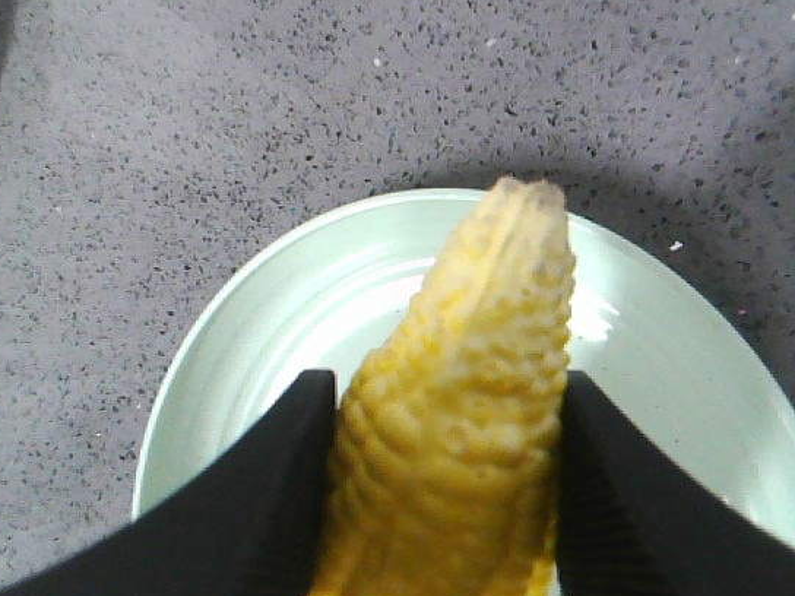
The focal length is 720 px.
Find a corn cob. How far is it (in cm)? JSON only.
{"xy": [440, 529], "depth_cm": 9.7}
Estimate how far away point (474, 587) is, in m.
0.10
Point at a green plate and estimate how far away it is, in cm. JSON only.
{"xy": [323, 294], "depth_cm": 22.3}
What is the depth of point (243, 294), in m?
0.22
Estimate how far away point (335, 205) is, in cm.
24.9
